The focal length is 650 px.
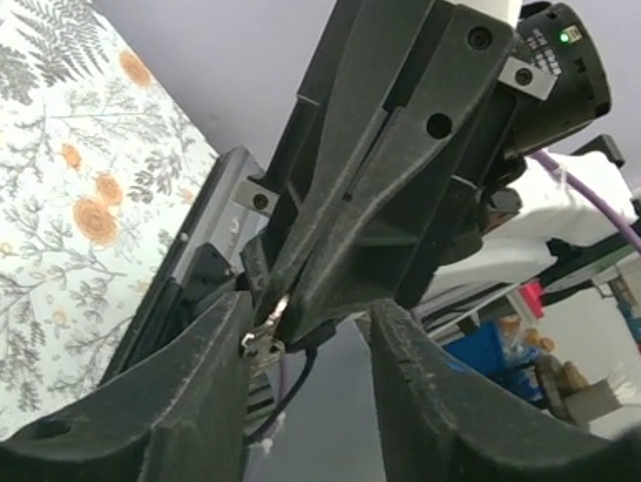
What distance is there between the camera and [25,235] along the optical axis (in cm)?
42.2

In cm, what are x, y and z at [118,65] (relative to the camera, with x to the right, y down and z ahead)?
(-19.2, -16.7, 61.4)

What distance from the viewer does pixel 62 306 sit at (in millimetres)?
420

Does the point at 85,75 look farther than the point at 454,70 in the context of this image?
Yes

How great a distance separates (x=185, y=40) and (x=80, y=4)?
11.1 cm

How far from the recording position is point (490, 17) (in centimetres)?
20.2

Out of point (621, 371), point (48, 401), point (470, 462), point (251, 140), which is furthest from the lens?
point (621, 371)

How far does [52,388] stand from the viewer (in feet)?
1.27

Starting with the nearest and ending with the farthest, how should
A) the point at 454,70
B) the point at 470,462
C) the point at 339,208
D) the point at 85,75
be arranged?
the point at 470,462, the point at 339,208, the point at 454,70, the point at 85,75

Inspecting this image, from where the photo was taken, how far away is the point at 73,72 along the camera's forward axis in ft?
1.80

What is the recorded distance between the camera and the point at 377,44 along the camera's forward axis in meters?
0.20

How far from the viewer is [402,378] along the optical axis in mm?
101

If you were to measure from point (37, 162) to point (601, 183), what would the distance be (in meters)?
0.41

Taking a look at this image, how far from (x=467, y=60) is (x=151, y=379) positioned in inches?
5.86

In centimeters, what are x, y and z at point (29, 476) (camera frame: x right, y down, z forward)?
(-1.9, 1.6, 4.3)

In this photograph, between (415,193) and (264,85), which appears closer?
(415,193)

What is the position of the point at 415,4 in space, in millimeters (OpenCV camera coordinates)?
(30, -75, 205)

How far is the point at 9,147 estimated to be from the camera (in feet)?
1.46

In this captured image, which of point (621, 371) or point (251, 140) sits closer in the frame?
point (251, 140)

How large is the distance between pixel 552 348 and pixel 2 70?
251.9 centimetres

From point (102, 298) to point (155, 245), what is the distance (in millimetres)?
90

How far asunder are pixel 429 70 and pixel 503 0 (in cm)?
4.7

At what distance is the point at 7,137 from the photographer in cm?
44.9
